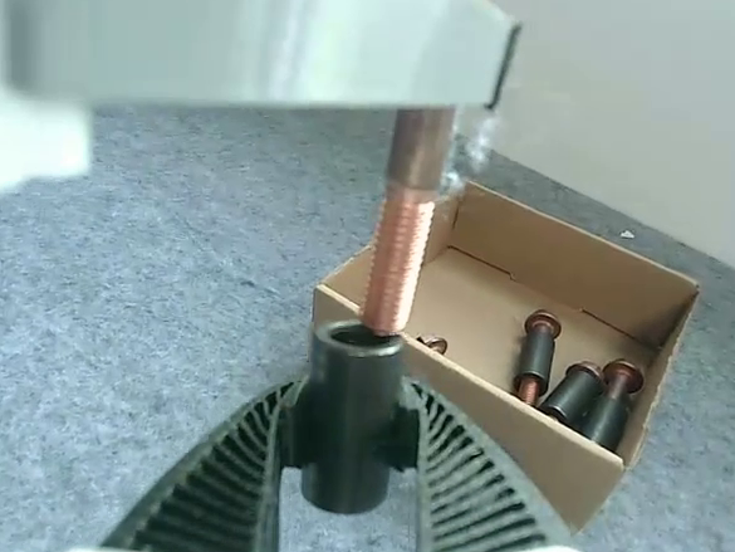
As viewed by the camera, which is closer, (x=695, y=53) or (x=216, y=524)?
(x=216, y=524)

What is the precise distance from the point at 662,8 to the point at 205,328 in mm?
381

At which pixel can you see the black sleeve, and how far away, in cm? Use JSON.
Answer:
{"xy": [347, 439], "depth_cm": 10.8}

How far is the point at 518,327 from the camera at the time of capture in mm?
339

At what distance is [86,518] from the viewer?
22.2 centimetres

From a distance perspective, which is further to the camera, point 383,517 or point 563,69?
point 563,69

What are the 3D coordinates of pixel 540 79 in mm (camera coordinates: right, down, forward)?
(148, -168, 483)

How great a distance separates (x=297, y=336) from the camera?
31.4cm

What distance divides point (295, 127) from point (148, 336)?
287 mm

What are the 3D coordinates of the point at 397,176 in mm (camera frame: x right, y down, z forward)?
(6, -18, 104)

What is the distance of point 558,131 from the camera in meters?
0.488

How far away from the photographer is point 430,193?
0.104 meters

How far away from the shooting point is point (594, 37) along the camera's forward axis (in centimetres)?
44.0

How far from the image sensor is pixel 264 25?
5.5 centimetres

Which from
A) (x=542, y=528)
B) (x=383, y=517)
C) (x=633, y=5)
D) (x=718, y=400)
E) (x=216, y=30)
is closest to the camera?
(x=216, y=30)

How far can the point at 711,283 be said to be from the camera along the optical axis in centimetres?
40.4

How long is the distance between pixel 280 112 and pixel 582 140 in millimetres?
280

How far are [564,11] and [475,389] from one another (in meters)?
0.353
